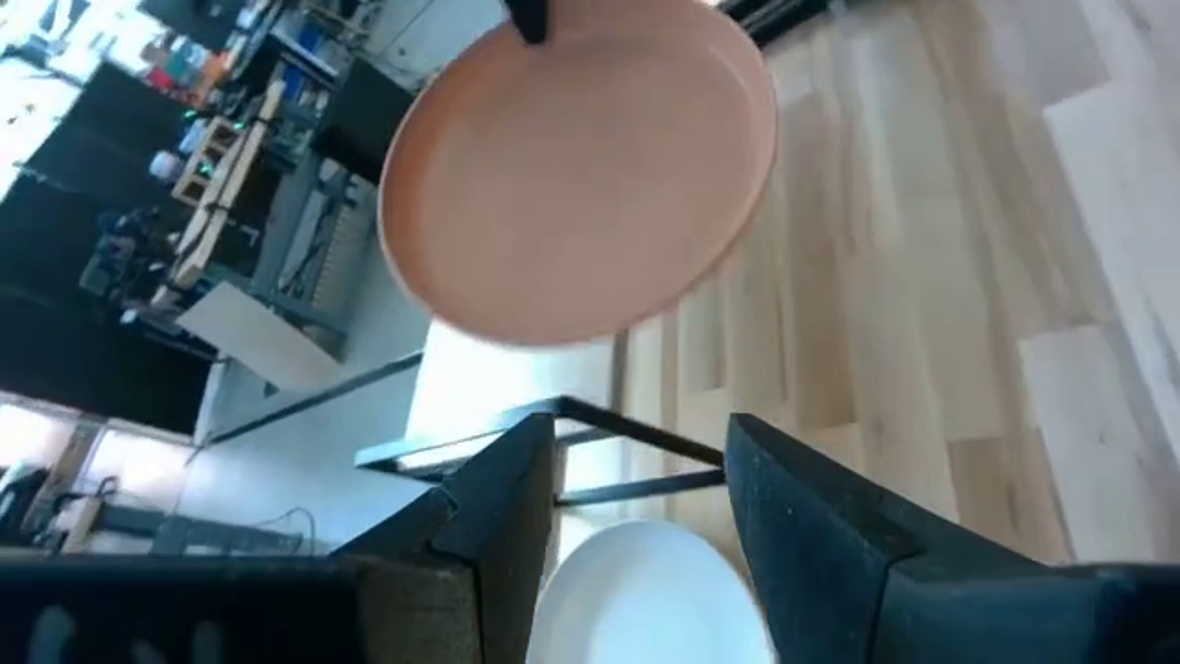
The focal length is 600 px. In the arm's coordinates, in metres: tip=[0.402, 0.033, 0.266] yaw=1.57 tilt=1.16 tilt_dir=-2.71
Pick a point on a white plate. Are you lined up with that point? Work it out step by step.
White plate: at (644, 600)
Where the gripper would land if it went straight down: (1032, 637)
Error right in the image ≈ -0.219 m
Error up in the image ≈ 0.049 m
Image right, in the arm's axes = (cos(yaw), sin(yaw)) = (cos(1.57), sin(1.57)) = (0.001, 1.000)
Image up, in the arm's axes = (-sin(yaw), cos(yaw)) = (-1.000, 0.001)
Move = error right × image right + error up × image up = -0.219 × (0.001, 1.000) + 0.049 × (-1.000, 0.001) = (-0.049, -0.219) m
Goal = tip + move = (0.402, 0.033) + (-0.049, -0.219) = (0.353, -0.186) m
Length of the move = √((-0.049)² + (-0.219)²) = 0.224 m
Lined up (within 0.02 m)? 0.224 ≥ 0.02, so no
